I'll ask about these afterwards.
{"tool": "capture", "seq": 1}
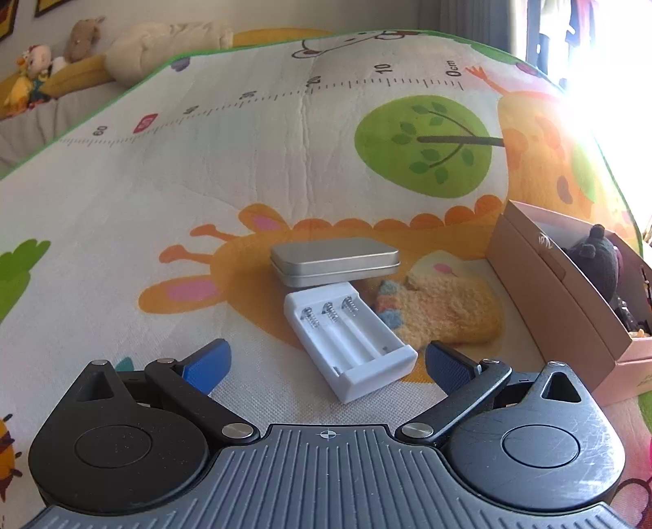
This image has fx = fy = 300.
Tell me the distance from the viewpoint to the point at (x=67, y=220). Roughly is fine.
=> 27 centimetres
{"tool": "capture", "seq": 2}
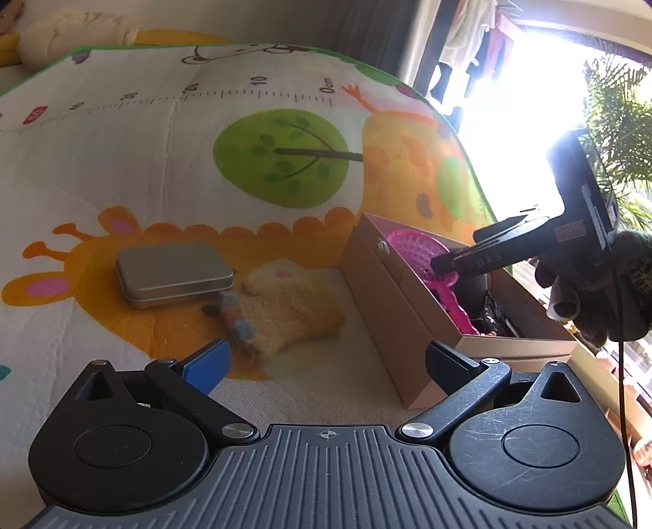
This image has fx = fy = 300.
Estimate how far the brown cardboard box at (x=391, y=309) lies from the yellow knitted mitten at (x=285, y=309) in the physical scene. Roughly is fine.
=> 8 centimetres
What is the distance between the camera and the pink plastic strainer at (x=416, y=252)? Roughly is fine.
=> 28 centimetres
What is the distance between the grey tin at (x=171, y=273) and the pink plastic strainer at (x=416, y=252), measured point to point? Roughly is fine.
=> 21 centimetres
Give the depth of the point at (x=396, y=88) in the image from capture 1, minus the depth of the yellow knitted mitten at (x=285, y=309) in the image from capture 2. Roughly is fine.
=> 11 centimetres
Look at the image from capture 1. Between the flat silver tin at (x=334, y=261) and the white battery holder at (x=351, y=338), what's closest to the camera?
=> The white battery holder
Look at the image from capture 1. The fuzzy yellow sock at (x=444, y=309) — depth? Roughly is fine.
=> 20 centimetres
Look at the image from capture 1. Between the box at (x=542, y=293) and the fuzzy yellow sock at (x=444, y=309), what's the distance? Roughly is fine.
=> 9 centimetres
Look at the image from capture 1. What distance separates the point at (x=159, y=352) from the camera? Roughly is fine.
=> 16 centimetres
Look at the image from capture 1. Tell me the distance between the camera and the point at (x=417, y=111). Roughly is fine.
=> 32 centimetres
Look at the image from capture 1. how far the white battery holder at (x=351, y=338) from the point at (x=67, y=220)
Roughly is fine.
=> 36 centimetres
